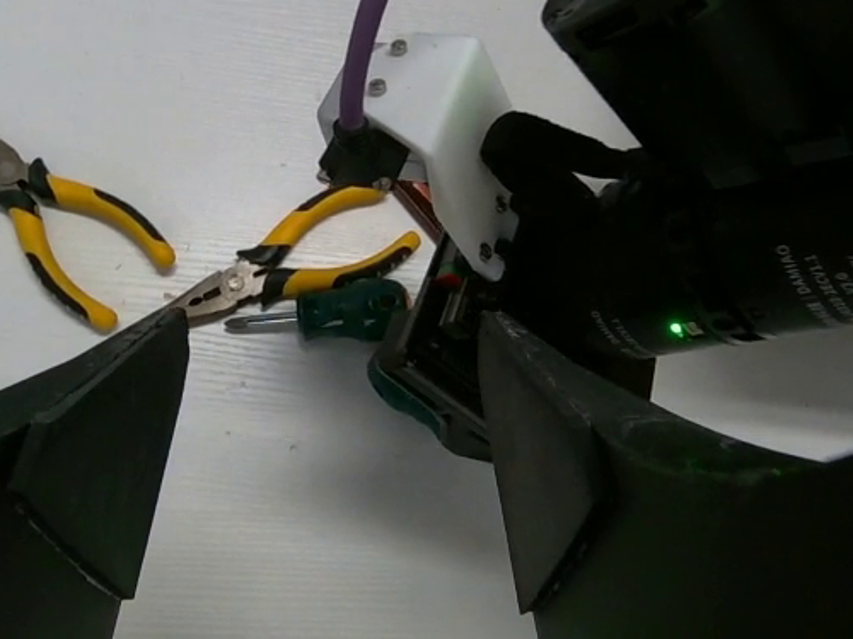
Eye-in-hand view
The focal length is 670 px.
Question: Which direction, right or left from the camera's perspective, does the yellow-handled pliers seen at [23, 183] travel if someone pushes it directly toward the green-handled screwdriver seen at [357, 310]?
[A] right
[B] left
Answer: A

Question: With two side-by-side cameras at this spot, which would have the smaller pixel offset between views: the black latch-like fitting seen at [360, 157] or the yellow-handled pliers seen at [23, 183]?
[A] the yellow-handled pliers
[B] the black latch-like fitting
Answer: A

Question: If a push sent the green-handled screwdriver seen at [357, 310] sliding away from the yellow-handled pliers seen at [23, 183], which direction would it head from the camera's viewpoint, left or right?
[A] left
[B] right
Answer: B

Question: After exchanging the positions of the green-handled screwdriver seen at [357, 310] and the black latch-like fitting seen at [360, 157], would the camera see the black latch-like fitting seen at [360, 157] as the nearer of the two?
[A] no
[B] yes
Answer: A

